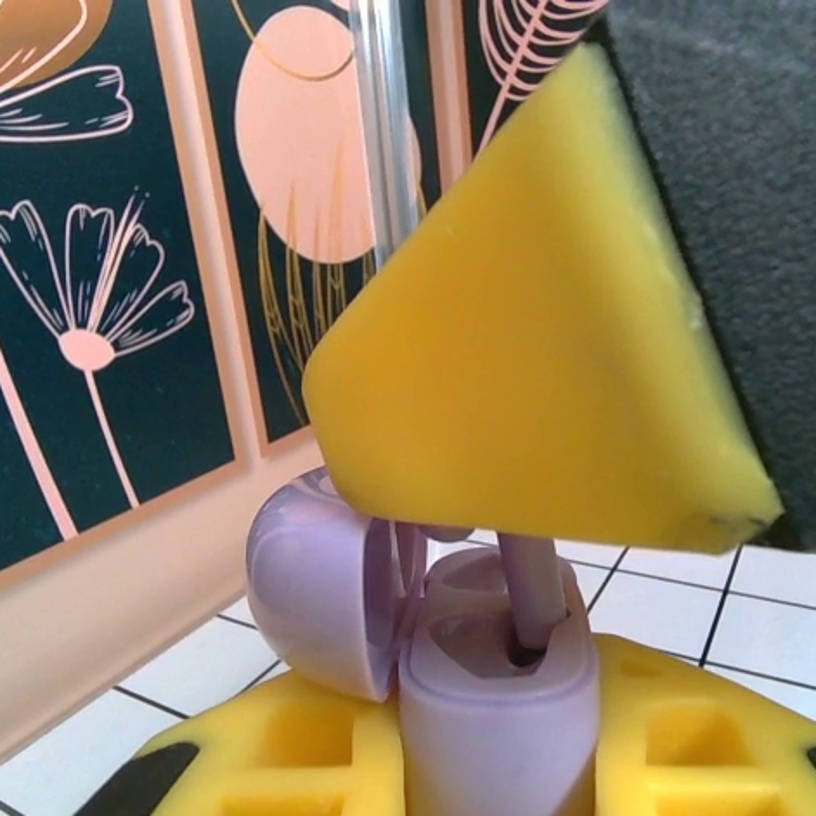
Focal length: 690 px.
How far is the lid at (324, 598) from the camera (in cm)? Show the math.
Real span ≈ 1.7 cm
Edges: (298, 673), (355, 511)
Span in the image = √((355 - 298)² + (673 - 511)²) = 172 px
Depth = focal length · real span / span in the image = 690 · 1.7 / 172 = 6.8 cm
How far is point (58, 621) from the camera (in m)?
0.509
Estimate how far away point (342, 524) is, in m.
0.065
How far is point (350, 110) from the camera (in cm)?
74.8
